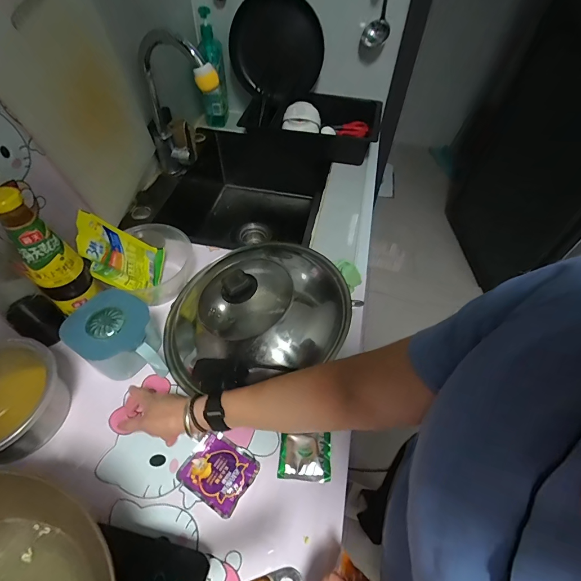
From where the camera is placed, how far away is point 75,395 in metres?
0.519

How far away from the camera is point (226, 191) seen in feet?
3.572

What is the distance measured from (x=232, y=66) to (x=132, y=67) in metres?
0.346

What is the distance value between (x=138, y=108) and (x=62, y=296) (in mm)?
458

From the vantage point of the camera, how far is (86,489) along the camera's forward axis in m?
0.437

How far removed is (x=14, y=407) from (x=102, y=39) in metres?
0.614

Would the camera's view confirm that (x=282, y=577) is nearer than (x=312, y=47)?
Yes

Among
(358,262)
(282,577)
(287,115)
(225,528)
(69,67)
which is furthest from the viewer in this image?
(287,115)

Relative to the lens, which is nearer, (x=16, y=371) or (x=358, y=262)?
(x=16, y=371)

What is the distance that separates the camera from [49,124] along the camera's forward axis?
22.09 inches

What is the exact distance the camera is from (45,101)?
0.540 meters

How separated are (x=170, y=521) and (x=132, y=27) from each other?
116.4cm

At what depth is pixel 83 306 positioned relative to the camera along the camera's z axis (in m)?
0.525

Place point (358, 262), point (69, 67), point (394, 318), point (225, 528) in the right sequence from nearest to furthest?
point (225, 528) < point (69, 67) < point (358, 262) < point (394, 318)

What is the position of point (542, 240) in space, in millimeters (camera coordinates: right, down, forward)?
(1127, -225, 1497)

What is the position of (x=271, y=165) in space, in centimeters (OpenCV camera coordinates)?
(-5.9, -38.1, 101.9)

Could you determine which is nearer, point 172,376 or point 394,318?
point 172,376

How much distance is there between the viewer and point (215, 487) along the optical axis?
44.2 centimetres

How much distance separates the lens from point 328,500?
1.451 ft

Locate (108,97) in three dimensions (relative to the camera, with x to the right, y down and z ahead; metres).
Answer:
(-0.355, -0.378, 0.655)

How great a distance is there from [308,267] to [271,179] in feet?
1.863

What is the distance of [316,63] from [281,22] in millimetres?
121

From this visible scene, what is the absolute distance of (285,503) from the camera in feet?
1.445
